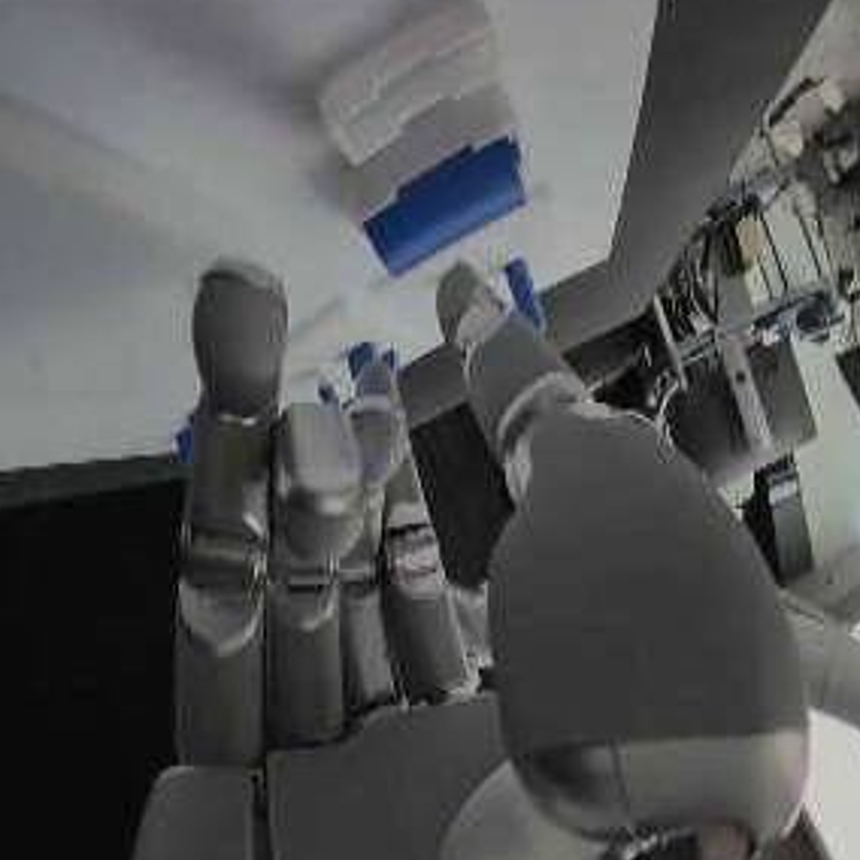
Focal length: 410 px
the blue block width:
2.3 cm
physical length of the blue block:
6.0 cm
the blue block observed depth:
14.3 cm
